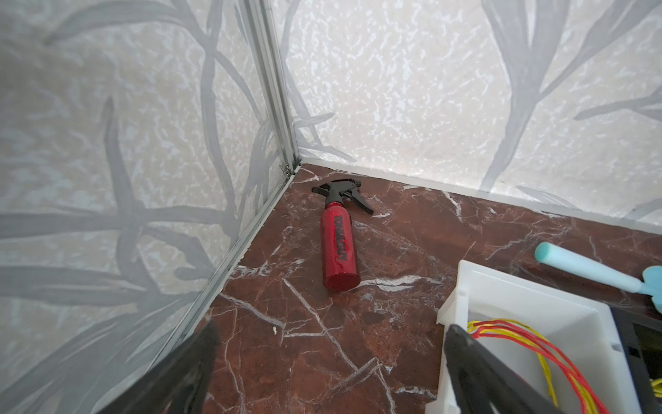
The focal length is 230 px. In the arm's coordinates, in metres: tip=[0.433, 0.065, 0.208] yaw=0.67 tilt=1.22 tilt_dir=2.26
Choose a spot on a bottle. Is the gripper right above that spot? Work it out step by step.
Bottle: pixel (339, 250)
Going straight down, the gripper lands at: (339, 401)
Gap right in the picture ≈ 0.006 m
Gap up in the picture ≈ 0.138 m
Picture right, in the arm's axes = (cos(yaw), sin(yaw)) = (cos(0.67), sin(0.67)) = (0.784, 0.621)
Picture up, in the arm's axes = (-sin(yaw), cos(yaw)) = (-0.621, 0.784)
Move = gap right · picture right + gap up · picture up = 0.006 · (0.784, 0.621) + 0.138 · (-0.621, 0.784) = (-0.081, 0.112) m
Target = tip + move = (0.433, 0.065) + (-0.081, 0.112) = (0.352, 0.177) m
Distance to move = √((-0.081)² + 0.112²) = 0.138 m
Lined up (within 0.02 m)? 0.138 ≥ 0.02, so no
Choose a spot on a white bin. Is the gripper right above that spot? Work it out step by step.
White bin: pixel (573, 319)
Going straight down, the gripper lands at: (339, 401)
Gap right in the picture ≈ 0.215 m
Gap up in the picture ≈ 0.045 m
Picture right, in the arm's axes = (cos(yaw), sin(yaw)) = (cos(0.67), sin(0.67)) = (0.784, 0.621)
Picture up, in the arm's axes = (-sin(yaw), cos(yaw)) = (-0.621, 0.784)
Move = gap right · picture right + gap up · picture up = 0.215 · (0.784, 0.621) + 0.045 · (-0.621, 0.784) = (0.141, 0.169) m
Target = tip + move = (0.433, 0.065) + (0.141, 0.169) = (0.574, 0.234) m
Distance to move = √(0.141² + 0.169²) = 0.220 m
Lined up (within 0.02 m)? 0.220 ≥ 0.02, so no
